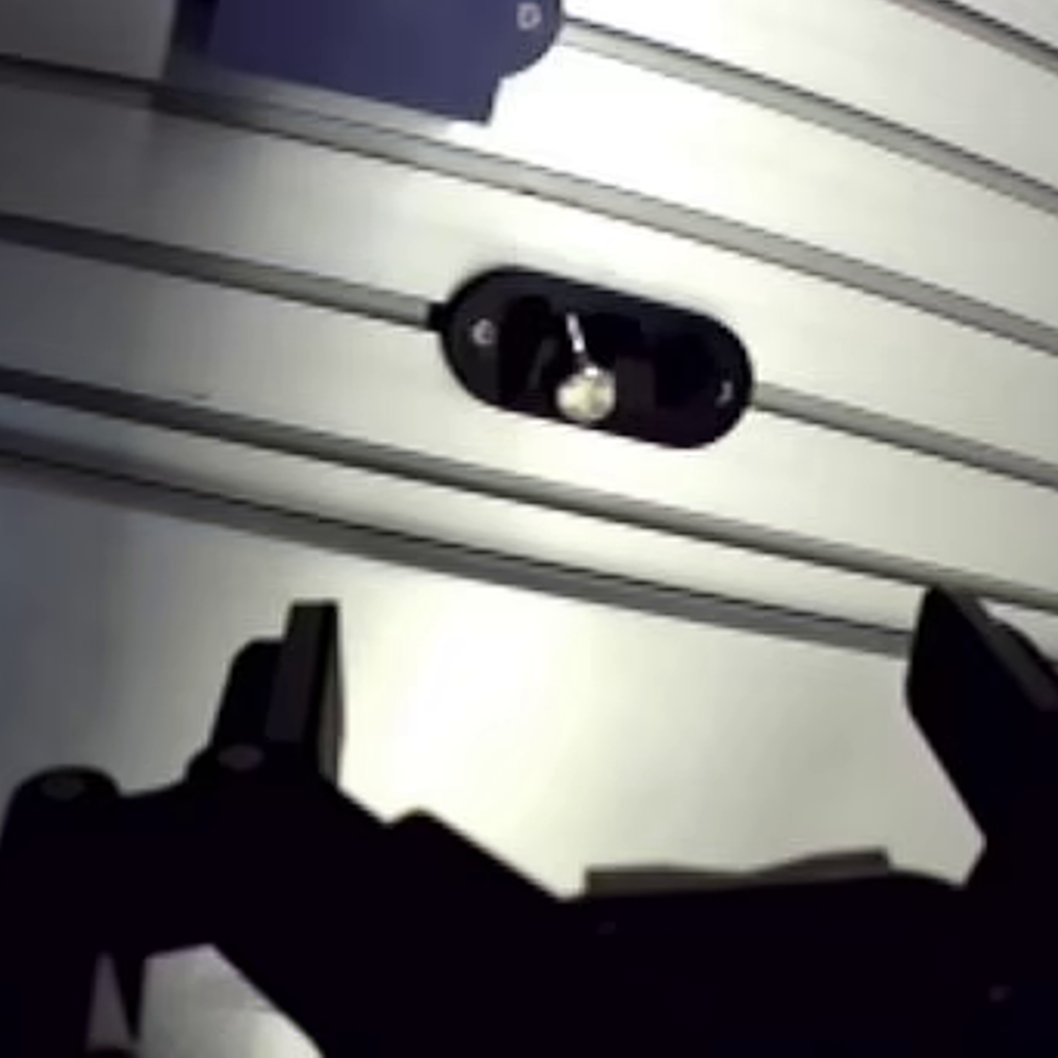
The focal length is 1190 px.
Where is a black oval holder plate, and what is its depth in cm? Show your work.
Position in the image: (666, 348)
Opposite edges: (434, 319), (749, 398)
Size in pixels = sqrt((749 - 434)**2 + (398 - 319)**2) = 325 px
Real size ~ 10.7 cm
Distance = focal length * real size / size in pixels = 1190 * 10.7 / 325 = 39.2 cm
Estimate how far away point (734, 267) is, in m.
0.379
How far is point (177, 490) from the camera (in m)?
0.389
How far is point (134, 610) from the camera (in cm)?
38.8
